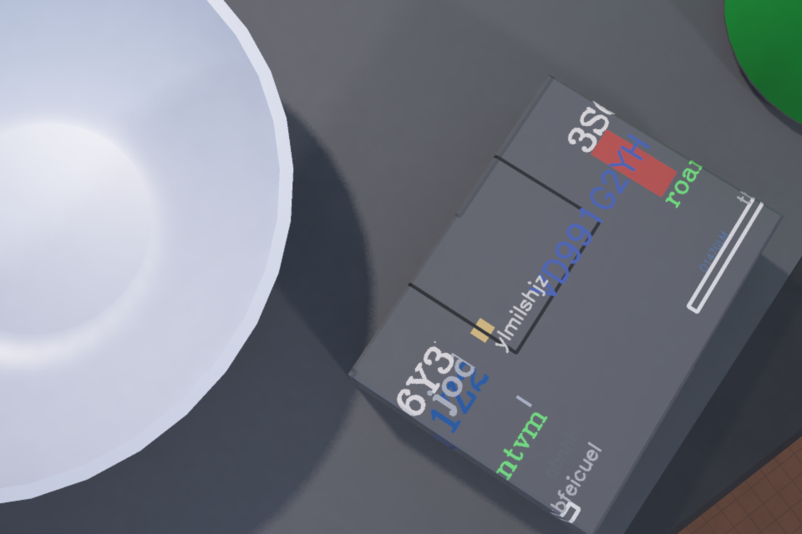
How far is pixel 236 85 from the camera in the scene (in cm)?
22.0

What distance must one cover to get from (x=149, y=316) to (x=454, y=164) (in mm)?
89

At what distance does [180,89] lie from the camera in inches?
9.25

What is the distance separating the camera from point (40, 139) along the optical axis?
242mm

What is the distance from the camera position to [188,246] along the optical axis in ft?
0.770

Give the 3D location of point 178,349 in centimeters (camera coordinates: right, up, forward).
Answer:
(-5.3, -2.0, 21.9)

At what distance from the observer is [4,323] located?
0.762ft

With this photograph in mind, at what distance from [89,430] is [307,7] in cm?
12.7

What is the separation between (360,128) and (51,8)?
0.085m

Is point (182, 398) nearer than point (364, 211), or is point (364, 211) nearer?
point (182, 398)

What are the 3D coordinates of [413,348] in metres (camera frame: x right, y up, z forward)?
(0.003, -0.019, 0.208)

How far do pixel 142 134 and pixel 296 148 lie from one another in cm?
4.1

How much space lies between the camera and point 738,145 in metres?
0.247

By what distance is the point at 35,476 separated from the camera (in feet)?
0.636

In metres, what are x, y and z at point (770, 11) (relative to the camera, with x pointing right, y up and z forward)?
(0.090, 0.063, 0.223)

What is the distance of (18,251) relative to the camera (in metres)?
0.236

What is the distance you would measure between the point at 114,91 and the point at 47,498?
0.348 feet

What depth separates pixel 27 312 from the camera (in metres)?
0.233

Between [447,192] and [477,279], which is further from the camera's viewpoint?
[447,192]

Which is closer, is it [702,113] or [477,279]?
[477,279]

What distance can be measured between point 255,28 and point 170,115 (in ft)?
0.119
